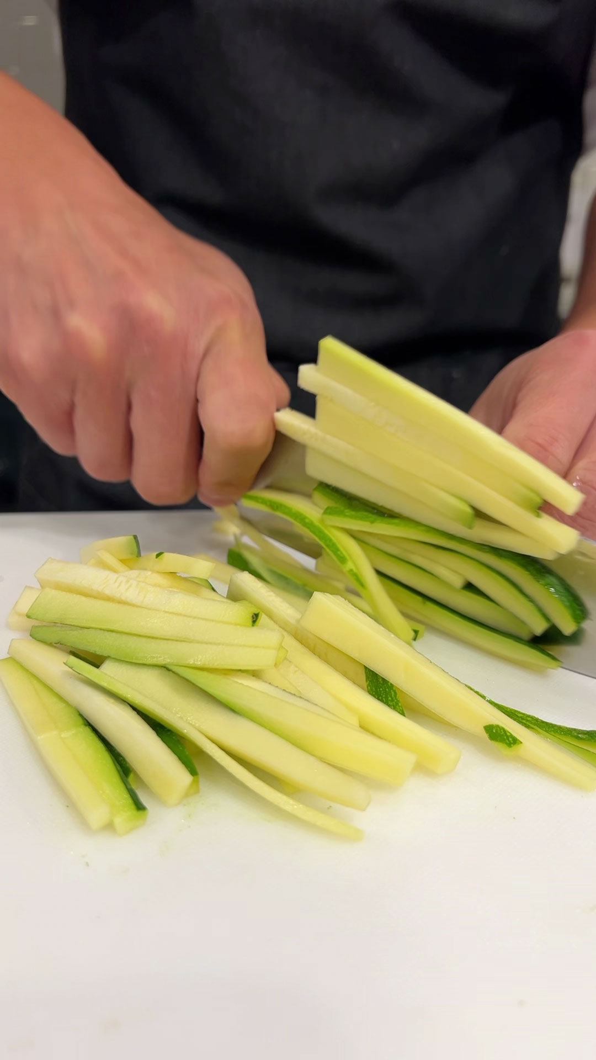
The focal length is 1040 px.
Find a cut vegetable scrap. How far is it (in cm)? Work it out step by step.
Pixel: (232, 735)
Edge pixels: (78, 662), (360, 830)
Size in pixels = sqrt((360 - 78)**2 + (830 - 662)**2) = 328 px
Actual size ~ 10.0 cm
Distance = focal length * actual size / size in pixels = 1040 * 10.0 / 328 = 31.7 cm
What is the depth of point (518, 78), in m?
0.465
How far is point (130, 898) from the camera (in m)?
0.288
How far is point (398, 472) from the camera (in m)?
0.366
